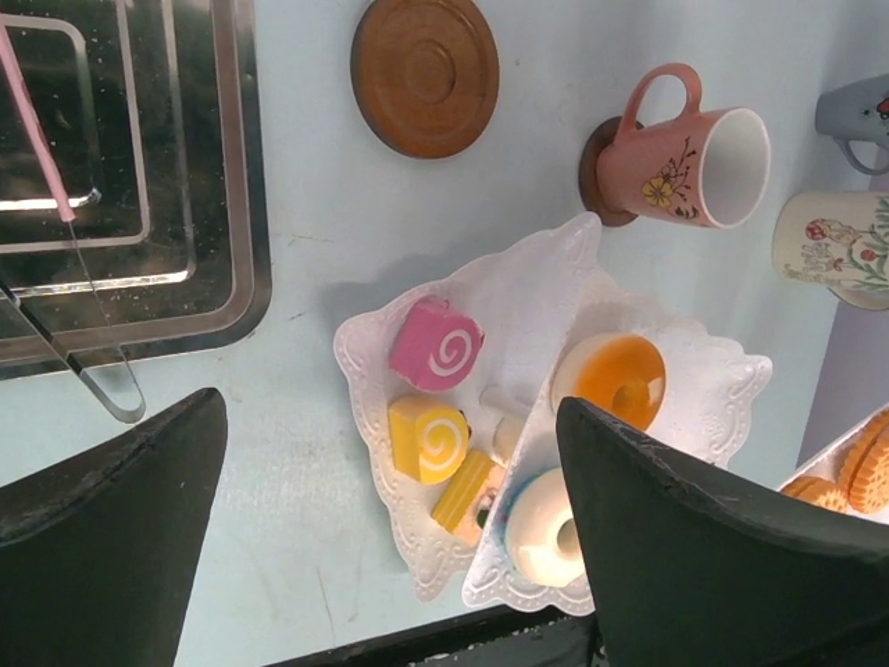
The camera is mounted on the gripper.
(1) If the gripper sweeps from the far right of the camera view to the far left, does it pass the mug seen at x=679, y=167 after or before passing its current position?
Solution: before
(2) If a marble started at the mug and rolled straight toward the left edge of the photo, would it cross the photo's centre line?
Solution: yes
